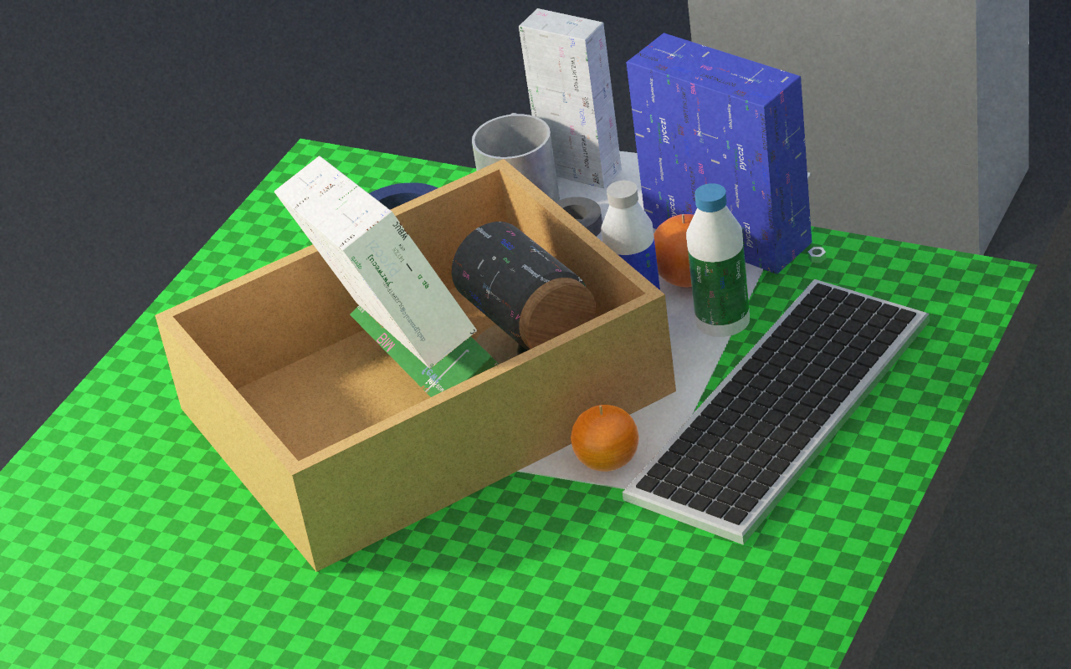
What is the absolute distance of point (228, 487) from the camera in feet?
7.64

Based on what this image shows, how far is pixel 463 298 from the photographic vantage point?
2.51 meters

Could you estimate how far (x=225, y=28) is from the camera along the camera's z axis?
478.2cm

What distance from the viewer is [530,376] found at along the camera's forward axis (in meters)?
2.24

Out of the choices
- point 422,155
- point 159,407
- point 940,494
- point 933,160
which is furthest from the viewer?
point 422,155

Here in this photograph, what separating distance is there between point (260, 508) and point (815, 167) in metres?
1.82

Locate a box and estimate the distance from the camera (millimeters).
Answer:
[723,143], 2422 millimeters

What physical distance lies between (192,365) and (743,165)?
0.58m

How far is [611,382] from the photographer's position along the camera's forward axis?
2302mm

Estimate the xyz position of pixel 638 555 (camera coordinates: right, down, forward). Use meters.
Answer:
(0.094, 0.200, 2.185)

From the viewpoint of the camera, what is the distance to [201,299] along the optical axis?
236.8cm

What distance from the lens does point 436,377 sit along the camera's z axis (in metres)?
2.30

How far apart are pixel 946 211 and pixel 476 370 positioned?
5.711 ft

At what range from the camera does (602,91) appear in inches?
101.63

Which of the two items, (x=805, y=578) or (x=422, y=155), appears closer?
(x=805, y=578)

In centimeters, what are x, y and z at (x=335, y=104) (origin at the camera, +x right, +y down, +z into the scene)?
(-37.4, -42.9, 451.1)

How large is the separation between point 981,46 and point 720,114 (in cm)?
137.1

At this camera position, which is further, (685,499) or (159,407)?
(159,407)
